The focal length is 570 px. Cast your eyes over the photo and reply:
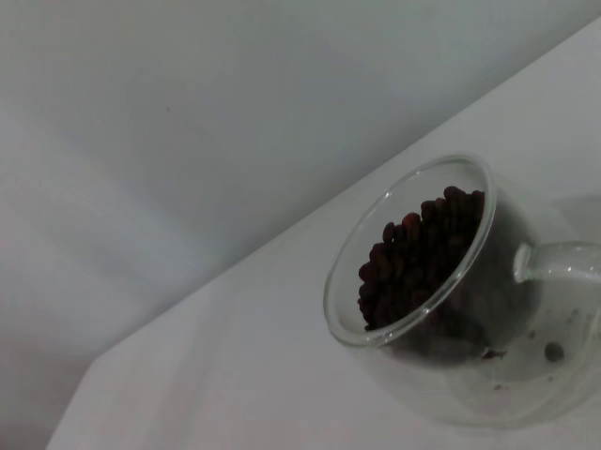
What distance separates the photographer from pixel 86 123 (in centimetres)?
49.2

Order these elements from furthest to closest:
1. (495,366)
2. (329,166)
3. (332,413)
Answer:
(329,166) > (332,413) > (495,366)

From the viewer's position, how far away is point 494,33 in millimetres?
384

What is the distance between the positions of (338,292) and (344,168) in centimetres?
25.7

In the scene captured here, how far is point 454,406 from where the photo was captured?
258 mm

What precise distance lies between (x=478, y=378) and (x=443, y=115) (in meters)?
0.255

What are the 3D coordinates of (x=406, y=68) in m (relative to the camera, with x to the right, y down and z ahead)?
(0.072, -0.114, 0.413)

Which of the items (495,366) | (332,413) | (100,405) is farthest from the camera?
(100,405)

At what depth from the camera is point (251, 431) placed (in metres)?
0.390

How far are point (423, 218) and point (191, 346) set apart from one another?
388mm

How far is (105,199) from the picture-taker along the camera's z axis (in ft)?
1.850

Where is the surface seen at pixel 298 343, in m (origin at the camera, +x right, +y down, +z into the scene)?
(-0.006, 0.084, 0.409)

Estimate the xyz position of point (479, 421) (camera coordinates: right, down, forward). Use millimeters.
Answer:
(73, 83, 245)

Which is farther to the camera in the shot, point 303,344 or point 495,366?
point 303,344

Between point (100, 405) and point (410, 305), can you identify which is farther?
point (100, 405)

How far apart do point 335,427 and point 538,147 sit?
19.5cm

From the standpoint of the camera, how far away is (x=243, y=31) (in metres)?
0.407

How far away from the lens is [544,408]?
22.4 centimetres

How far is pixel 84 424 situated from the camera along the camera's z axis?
693 mm

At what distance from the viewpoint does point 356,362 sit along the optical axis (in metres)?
0.340

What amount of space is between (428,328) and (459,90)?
0.890ft

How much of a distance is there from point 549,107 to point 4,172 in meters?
0.483

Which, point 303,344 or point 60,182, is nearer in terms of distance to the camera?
point 303,344
